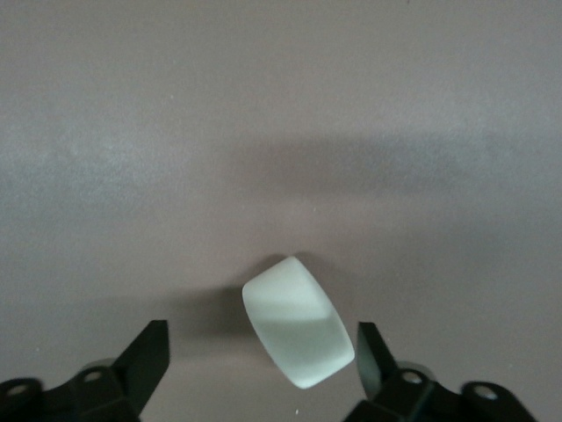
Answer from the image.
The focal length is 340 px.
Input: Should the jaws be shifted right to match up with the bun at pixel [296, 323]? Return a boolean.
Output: True
